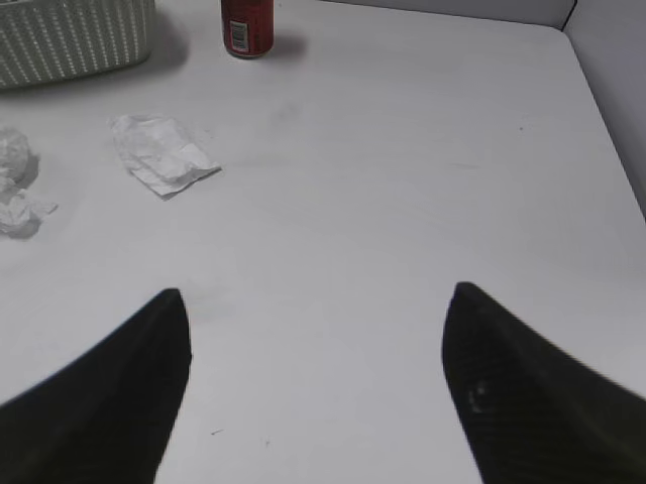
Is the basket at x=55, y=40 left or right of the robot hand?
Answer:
Left, no doubt.
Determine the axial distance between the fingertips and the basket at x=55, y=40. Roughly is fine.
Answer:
368 millimetres in the pointing direction.
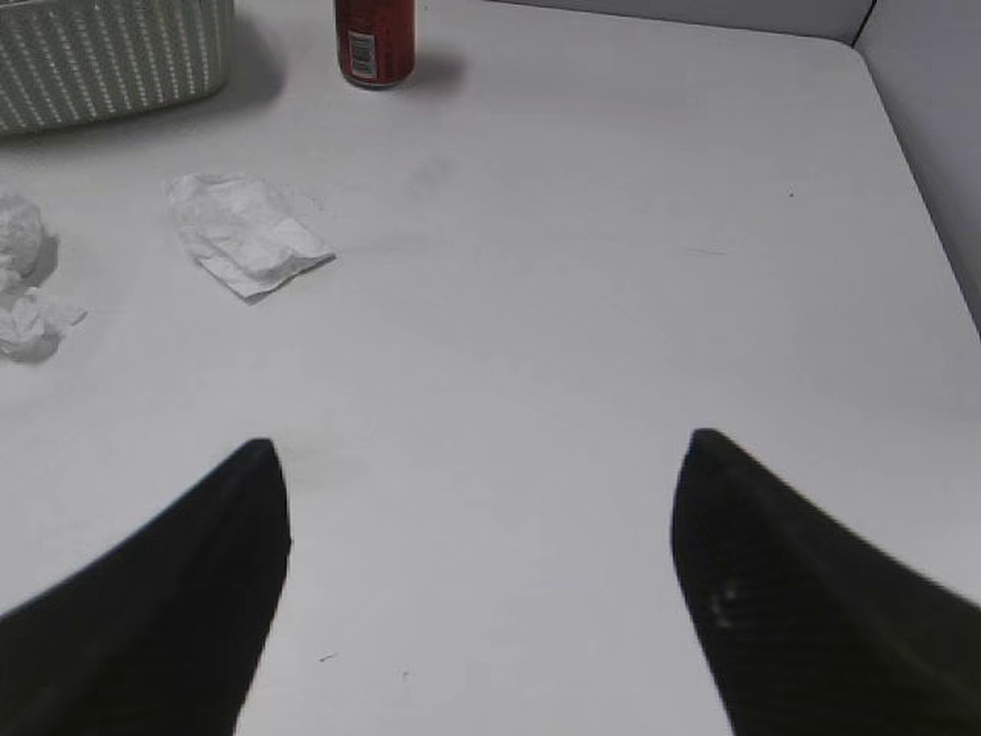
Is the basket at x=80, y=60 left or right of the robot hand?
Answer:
Left, no doubt.
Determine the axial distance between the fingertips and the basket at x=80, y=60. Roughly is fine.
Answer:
366 millimetres in the pointing direction.
